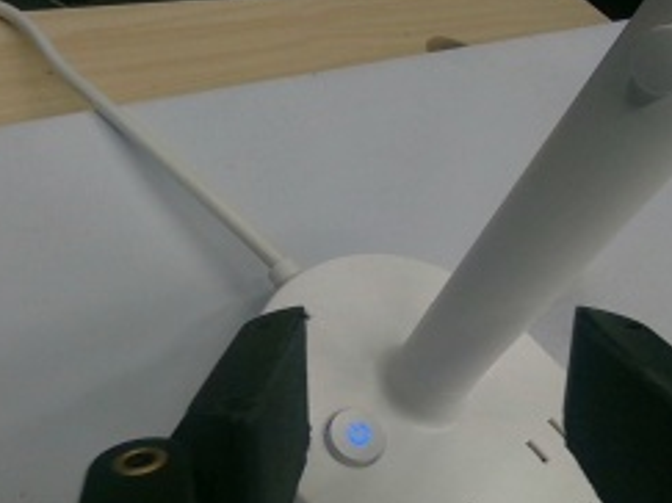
[request] How much is the width of the small round button at 352,435?
A. 2.5 in B. 1.2 in C. 0.6 in
[reply] C.
[request] How far back from the lens is the small round button at 352,435?
A. 6.1 in B. 12.7 in
[reply] A.
